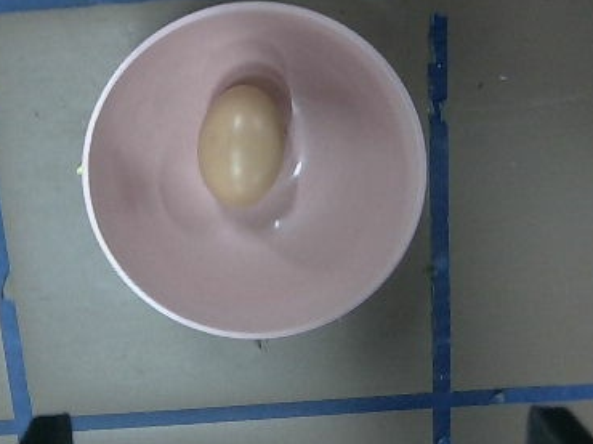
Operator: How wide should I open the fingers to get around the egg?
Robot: 4.5 cm
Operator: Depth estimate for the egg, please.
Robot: 35.4 cm
